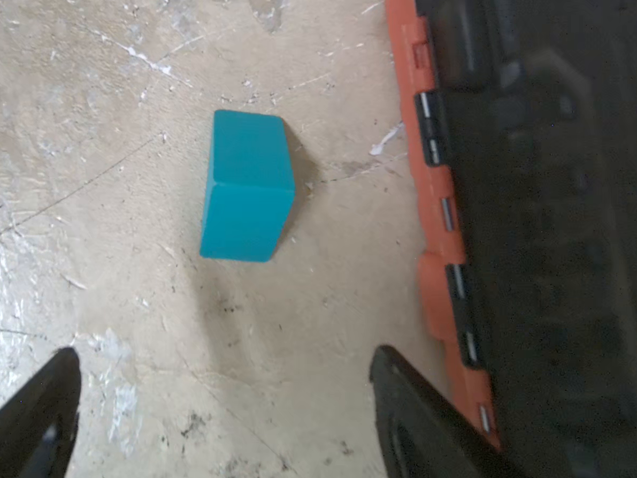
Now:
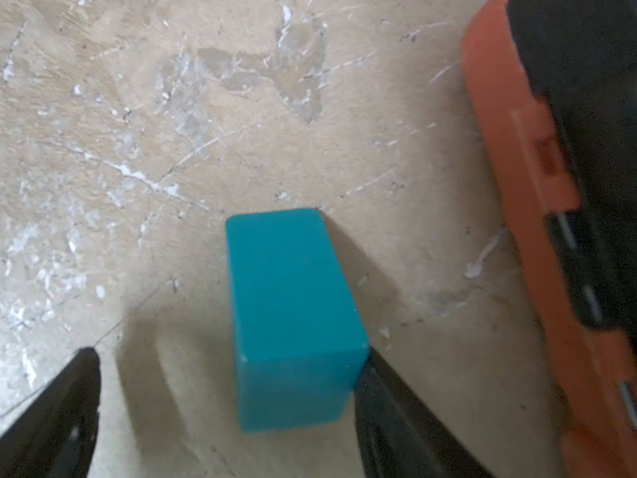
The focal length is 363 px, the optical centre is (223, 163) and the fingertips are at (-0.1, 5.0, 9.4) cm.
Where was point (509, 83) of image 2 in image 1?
[404, 7]
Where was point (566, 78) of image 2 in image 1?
[433, 1]
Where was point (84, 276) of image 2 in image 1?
[97, 125]
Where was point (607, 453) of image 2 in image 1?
[437, 256]
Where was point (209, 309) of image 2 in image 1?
[187, 157]
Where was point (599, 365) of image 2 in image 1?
[432, 190]
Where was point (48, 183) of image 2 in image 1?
[73, 55]
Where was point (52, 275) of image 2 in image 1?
[73, 121]
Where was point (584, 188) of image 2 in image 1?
[437, 76]
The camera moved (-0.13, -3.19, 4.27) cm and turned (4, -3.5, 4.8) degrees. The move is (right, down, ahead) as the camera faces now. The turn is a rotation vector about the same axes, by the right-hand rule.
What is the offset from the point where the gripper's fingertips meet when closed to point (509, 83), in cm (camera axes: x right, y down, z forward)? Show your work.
Same point in image 1: (404, 7)
Lens distortion: small
Corrected for the turn = (404, 7) rotated by (-4, 3.5, -4.8) degrees = (414, 16)
Shift in x = 414 - 509 = -95 px
Pixels from centre = 414 - 223 = 191 px
Depth = (focal length * move right - pixels from centre * move ahead) / shift = (363 * (-0.13) - 191 * 4.27) / (-95) = (-47.19 - 815.57) / (-95) = -862.76 / (-95) = 9.1 cm
Right of the camera = (x - centre x) * depth / focal length = (509 - 223) * 9.1 / 363 = 7.2 cm
Down from the camera = (y - centre y) * depth / focal length = (83 - 163) * 9.1 / 363 = -2.0 cm
Offset = (right, down, depth) - fingertips = (7.2, -2.0, 9.1) - (-0.1, 5.0, 9.4) = (7.3, -7.0, -0.3) cm
Between the fingers? no
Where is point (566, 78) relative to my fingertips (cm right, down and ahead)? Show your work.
Same point in image 1: (433, 1)
Lens distortion: small
Corrected for the turn = (433, 1) rotated by (-4, 3.5, -4.8) degrees = (443, 7)
Shift in x = 443 - 566 = -123 px
Pixels from centre = 443 - 223 = 220 px
Depth = (focal length * move right - pixels from centre * move ahead) / shift = (363 * (-0.13) - 220 * 4.27) / (-123) = (-47.19 - 939.4) / (-123) = -986.59 / (-123) = 8.0 cm
Right of the camera = (x - centre x) * depth / focal length = (566 - 223) * 8.0 / 363 = 7.6 cm
Down from the camera = (y - centre y) * depth / focal length = (78 - 163) * 8.0 / 363 = -1.9 cm
Offset = (right, down, depth) - fingertips = (7.6, -1.9, 8.0) - (-0.1, 5.0, 9.4) = (7.7, -6.9, -1.4) cm
Between the fingers? no
